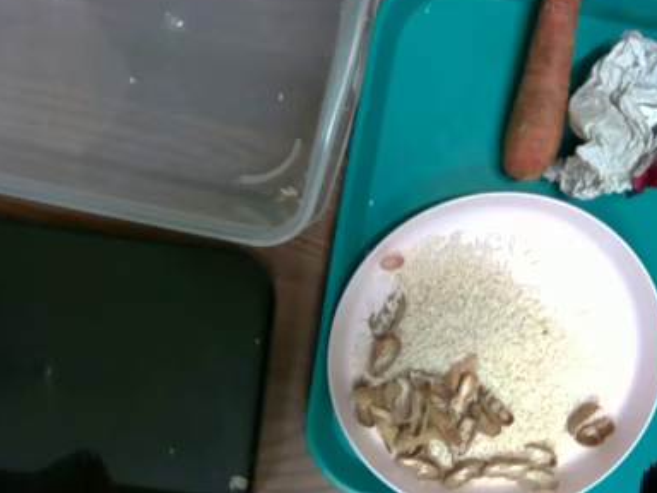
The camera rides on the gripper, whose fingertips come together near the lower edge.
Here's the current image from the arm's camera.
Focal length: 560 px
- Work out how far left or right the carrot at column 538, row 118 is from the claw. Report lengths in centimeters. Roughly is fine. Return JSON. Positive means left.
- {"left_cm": -8}
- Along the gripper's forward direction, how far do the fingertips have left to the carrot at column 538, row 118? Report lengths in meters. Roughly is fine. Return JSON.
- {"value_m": 0.21}
